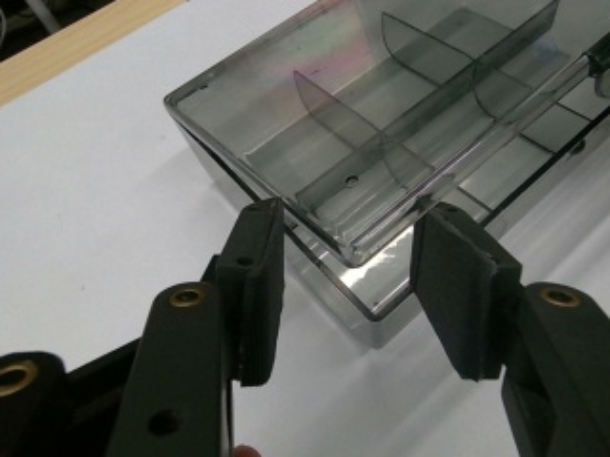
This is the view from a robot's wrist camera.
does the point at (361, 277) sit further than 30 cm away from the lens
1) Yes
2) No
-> 2
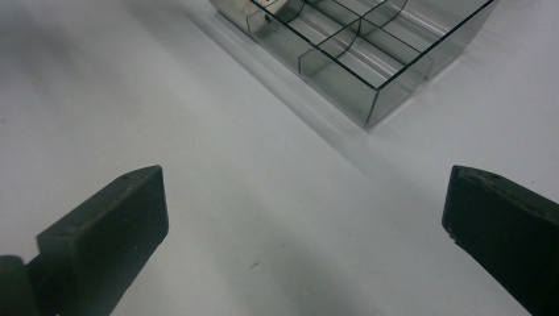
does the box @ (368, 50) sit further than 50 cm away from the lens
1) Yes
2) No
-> 2
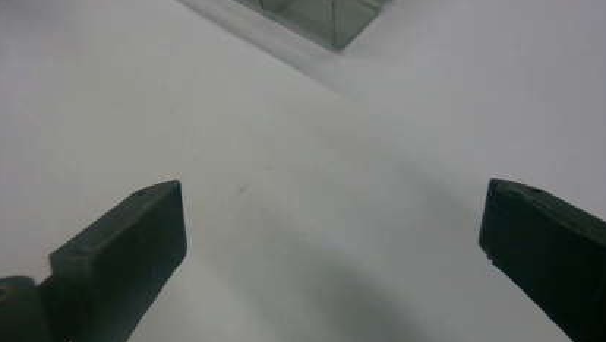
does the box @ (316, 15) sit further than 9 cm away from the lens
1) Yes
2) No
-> 1
